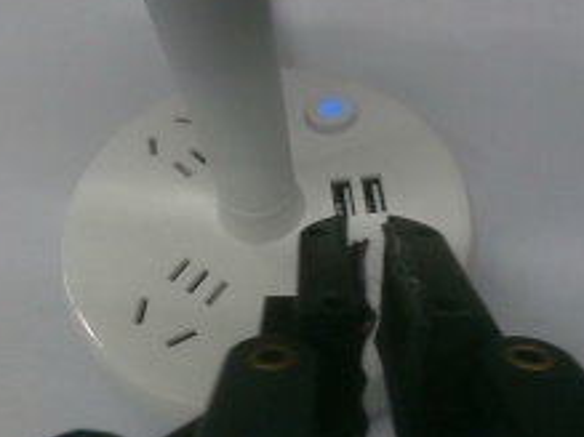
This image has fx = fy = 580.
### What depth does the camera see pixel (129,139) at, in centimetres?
18.4 cm, roughly.

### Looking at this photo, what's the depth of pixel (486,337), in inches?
I'd say 3.0 in.

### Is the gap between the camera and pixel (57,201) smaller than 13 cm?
No

